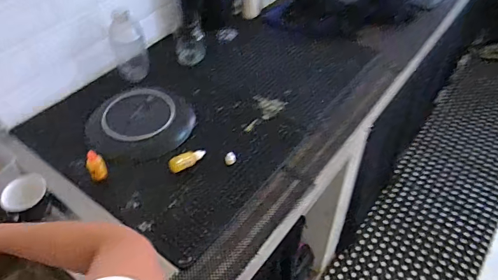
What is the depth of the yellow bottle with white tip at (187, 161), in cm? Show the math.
Edges: (168, 168), (205, 151)
Real size ≈ 9.1 cm
Size in pixels = √((205 - 168)² + (168 - 151)²) = 41 px
Focal length ≈ 390 px
Depth = focal length · real size / size in pixels = 390 · 9.1 / 41 = 86.6 cm
